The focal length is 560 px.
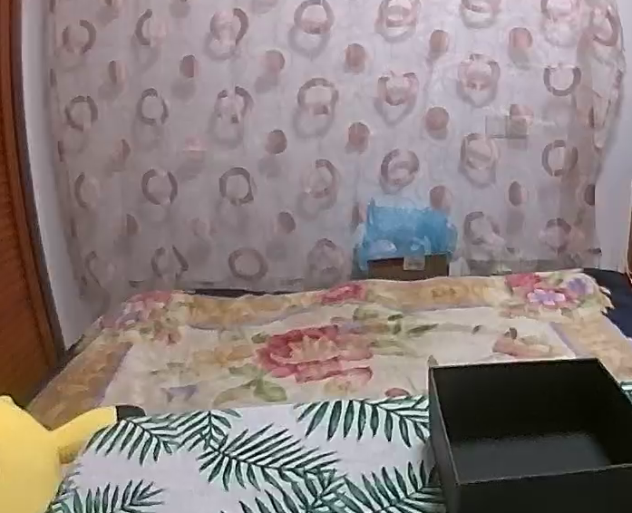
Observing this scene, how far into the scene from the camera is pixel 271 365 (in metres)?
1.189

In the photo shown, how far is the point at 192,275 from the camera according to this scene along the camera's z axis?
2299mm

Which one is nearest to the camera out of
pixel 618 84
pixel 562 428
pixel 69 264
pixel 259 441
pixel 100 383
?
pixel 562 428

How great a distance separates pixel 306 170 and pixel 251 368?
1.160 meters

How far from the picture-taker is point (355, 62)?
2.086 m

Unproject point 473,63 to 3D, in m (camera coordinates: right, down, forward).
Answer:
(0.569, -0.783, 2.054)

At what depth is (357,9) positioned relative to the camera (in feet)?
6.663

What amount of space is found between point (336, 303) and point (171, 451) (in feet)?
3.559

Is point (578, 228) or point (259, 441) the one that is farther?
point (578, 228)

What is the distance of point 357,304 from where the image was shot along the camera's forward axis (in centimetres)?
145.6

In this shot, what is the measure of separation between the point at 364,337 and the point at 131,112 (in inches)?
57.39

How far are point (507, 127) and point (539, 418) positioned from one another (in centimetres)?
192.6

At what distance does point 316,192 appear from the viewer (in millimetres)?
2209

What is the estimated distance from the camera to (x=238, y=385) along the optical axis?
1.116 m

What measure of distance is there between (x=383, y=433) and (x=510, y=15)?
204.7 centimetres

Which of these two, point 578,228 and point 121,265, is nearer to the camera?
point 578,228

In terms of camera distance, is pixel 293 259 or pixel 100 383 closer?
pixel 100 383

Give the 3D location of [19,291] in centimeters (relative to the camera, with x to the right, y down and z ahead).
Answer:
(-72.4, 3.7, 122.6)

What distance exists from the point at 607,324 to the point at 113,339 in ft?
4.054

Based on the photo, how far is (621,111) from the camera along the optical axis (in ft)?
6.719

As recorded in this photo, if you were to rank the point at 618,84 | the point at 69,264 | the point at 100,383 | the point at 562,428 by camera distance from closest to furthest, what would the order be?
the point at 562,428 < the point at 100,383 < the point at 618,84 < the point at 69,264

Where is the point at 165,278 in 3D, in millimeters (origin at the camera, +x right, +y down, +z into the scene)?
(-635, 69, 2308)

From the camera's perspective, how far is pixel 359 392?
1026 mm
